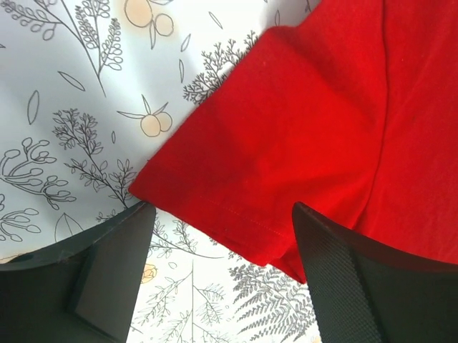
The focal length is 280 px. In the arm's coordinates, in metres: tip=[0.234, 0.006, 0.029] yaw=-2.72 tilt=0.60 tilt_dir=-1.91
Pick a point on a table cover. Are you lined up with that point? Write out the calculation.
Table cover: at (104, 76)
Going straight down, the gripper lands at: (210, 194)
Offset right in the picture ≈ -0.046 m
Offset up in the picture ≈ 0.067 m
Picture right, in the arm's axes = (cos(yaw), sin(yaw)) = (cos(-2.72), sin(-2.72)) = (-0.912, -0.409)
Picture up, in the arm's axes = (-sin(yaw), cos(yaw)) = (0.409, -0.912)
Move = offset right × picture right + offset up × picture up = -0.046 × (-0.912, -0.409) + 0.067 × (0.409, -0.912) = (0.069, -0.042) m
New position = tip + move = (0.234, 0.006) + (0.069, -0.042) = (0.303, -0.036) m
Length of the move = √(0.069² + (-0.042)²) = 0.081 m
Lined up (within 0.02 m)? 0.081 ≥ 0.02, so no
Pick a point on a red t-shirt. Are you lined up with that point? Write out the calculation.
Red t-shirt: at (334, 119)
Going straight down, the gripper lands at: (210, 194)
Offset right in the picture ≈ 0.082 m
Offset up in the picture ≈ 0.037 m
Picture right, in the arm's axes = (cos(yaw), sin(yaw)) = (cos(-2.72), sin(-2.72)) = (-0.912, -0.409)
Picture up, in the arm's axes = (-sin(yaw), cos(yaw)) = (0.409, -0.912)
Move = offset right × picture right + offset up × picture up = 0.082 × (-0.912, -0.409) + 0.037 × (0.409, -0.912) = (-0.060, -0.067) m
New position = tip + move = (0.234, 0.006) + (-0.060, -0.067) = (0.174, -0.061) m
Length of the move = √((-0.060)² + (-0.067)²) = 0.090 m
Lined up (within 0.02 m)? 0.090 ≥ 0.02, so no
